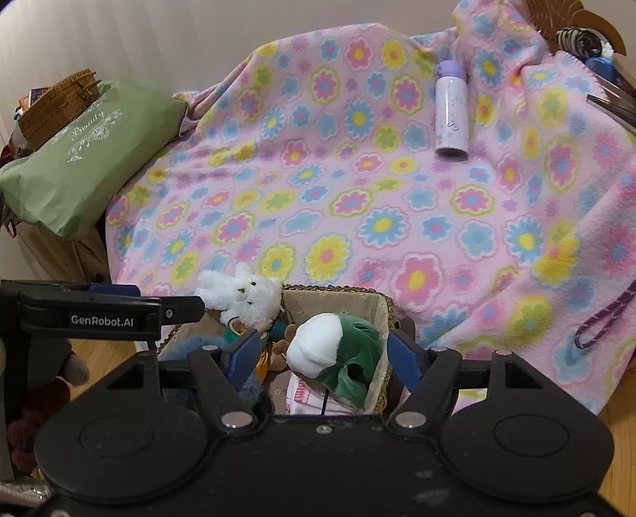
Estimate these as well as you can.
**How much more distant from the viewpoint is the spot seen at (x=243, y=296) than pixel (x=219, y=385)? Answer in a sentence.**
From the camera, the spot seen at (x=243, y=296) is more distant than pixel (x=219, y=385) by 24.0 cm.

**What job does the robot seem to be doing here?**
Handling soft toys at a basket

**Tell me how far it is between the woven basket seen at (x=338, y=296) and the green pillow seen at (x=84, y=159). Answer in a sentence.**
The woven basket seen at (x=338, y=296) and the green pillow seen at (x=84, y=159) are 59.3 cm apart.

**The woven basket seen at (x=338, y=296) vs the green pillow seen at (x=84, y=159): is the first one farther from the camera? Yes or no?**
No.

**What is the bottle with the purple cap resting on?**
It is resting on the pink blanket.

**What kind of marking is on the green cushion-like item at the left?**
It has pale, decorative lettering on it.

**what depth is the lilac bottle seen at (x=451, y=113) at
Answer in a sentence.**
The lilac bottle seen at (x=451, y=113) is at a depth of 43.4 cm.

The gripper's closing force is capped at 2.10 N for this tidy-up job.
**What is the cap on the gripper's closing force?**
The closing force is capped at 2.10 N.

